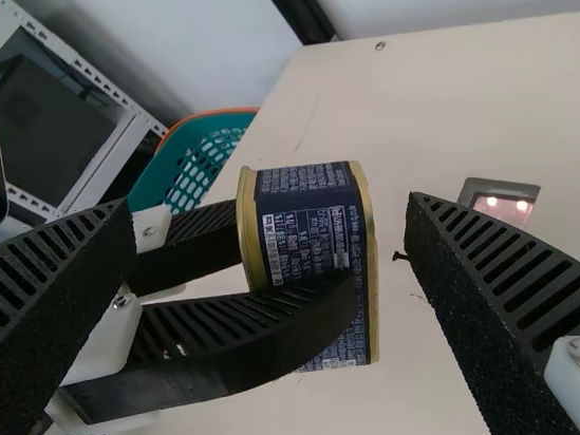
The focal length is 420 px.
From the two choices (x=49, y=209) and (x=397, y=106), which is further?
(x=49, y=209)

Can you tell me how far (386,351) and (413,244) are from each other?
0.247 meters

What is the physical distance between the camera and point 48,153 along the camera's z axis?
1.141m

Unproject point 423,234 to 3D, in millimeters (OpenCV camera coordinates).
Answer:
(36, 5, 112)

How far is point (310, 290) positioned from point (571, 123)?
319 mm

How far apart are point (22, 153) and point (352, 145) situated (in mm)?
1000

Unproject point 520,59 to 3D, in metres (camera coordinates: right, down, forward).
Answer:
(0.232, -0.159, 0.407)

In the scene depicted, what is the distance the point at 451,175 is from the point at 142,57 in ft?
3.519

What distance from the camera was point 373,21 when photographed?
600 millimetres

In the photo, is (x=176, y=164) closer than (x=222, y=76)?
Yes

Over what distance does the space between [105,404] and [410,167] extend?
35.5 cm

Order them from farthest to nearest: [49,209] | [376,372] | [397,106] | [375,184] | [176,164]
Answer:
[49,209] > [176,164] > [397,106] > [375,184] > [376,372]

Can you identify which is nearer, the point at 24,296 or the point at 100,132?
the point at 24,296

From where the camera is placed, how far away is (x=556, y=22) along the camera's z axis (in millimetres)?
404

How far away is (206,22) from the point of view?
83.7 cm

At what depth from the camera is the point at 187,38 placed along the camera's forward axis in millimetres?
940

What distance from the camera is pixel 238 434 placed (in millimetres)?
386

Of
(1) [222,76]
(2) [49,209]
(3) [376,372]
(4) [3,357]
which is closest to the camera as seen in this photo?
(4) [3,357]

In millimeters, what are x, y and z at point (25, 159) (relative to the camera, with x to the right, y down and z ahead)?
(-707, -154, 1109)

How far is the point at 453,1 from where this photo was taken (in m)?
0.501

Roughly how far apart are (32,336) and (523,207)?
35.2 centimetres

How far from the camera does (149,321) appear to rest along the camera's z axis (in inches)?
6.11

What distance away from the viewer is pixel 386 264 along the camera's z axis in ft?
1.254
